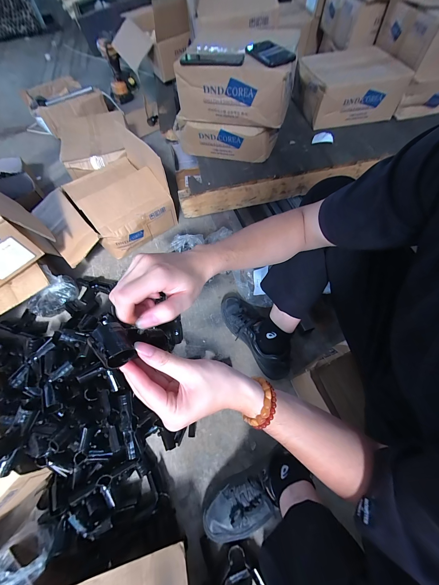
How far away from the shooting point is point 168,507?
1.660 feet

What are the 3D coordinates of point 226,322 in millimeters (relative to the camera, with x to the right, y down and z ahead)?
(21, 91, 723)

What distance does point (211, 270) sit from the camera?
1.005ft

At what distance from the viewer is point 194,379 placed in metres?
0.24

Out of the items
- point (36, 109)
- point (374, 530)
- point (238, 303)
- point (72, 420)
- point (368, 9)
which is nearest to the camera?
point (374, 530)

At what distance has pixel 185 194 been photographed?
77.7cm

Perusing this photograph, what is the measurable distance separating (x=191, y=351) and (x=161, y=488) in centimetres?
31.5

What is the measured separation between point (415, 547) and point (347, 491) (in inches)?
2.55

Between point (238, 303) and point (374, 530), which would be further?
point (238, 303)

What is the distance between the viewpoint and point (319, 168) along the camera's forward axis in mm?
834

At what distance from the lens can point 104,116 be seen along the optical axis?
1.14 m

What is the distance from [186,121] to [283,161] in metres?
0.36

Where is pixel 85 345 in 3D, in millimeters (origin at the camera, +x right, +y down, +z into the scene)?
(-319, 127, 560)

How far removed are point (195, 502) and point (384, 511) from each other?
44.4 centimetres

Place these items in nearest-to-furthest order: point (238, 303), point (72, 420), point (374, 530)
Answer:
point (374, 530), point (72, 420), point (238, 303)

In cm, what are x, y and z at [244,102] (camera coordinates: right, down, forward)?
(7.4, -55.5, 68.4)

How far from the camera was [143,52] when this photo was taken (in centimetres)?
115.3

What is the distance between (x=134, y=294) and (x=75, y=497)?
519mm

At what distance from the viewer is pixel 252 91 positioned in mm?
659

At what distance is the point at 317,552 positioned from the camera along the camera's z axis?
0.28 metres

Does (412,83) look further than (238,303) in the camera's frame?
Yes

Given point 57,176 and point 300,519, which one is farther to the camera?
point 57,176

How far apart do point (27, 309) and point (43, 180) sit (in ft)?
2.41
